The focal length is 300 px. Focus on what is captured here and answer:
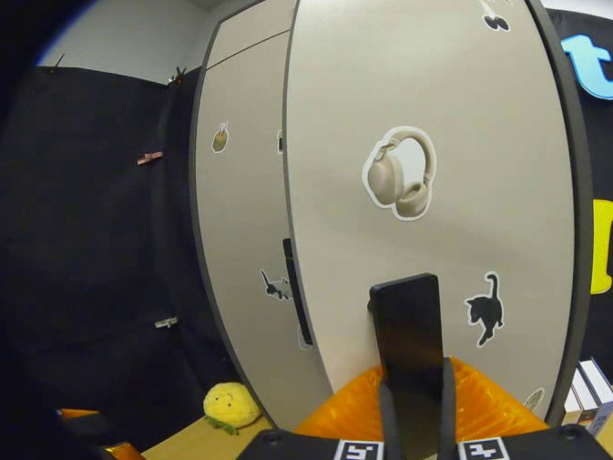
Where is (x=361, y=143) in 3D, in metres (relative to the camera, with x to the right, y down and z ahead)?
(0.021, -0.040, 0.114)

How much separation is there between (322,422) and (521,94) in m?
0.21

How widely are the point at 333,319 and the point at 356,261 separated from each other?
30 mm

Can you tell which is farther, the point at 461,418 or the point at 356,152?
the point at 356,152

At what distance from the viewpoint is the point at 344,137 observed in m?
0.11

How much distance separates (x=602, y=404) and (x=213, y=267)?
1.397ft

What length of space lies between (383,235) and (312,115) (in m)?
0.07

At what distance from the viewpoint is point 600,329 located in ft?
1.19

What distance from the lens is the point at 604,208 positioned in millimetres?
342

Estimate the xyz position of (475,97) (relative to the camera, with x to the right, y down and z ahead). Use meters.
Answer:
(0.077, -0.077, 0.113)

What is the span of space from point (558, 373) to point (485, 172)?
167 millimetres

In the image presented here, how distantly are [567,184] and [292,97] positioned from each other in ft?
0.52

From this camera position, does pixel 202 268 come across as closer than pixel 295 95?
No

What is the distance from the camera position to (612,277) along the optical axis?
346 millimetres

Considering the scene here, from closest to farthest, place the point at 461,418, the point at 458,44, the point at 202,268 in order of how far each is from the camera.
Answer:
the point at 461,418 → the point at 458,44 → the point at 202,268

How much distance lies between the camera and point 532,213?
11.9 cm

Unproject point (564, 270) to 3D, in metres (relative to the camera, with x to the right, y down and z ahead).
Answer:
(0.140, 0.027, 0.113)

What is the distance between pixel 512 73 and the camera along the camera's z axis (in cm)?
11.1

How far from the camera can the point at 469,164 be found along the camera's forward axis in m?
0.12

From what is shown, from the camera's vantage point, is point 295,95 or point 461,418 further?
point 295,95

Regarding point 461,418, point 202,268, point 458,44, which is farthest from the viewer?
point 202,268

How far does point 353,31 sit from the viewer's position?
0.360 ft

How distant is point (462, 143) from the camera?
11.5 cm
